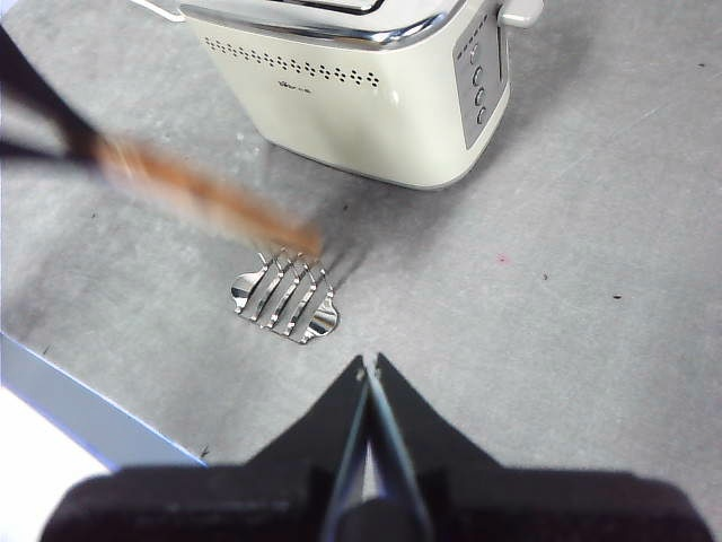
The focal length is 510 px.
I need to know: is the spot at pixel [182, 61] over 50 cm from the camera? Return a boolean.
true
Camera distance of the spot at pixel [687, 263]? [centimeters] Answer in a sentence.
The distance from the camera to the spot at pixel [687, 263] is 38.6 cm.
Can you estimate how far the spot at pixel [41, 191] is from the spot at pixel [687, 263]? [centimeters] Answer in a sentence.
The 3D distance between the spot at pixel [687, 263] and the spot at pixel [41, 191] comes to 68.6 cm.
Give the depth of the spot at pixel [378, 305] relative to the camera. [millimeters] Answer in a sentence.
The estimated depth of the spot at pixel [378, 305] from the camera is 437 mm.
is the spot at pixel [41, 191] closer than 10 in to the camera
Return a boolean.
false
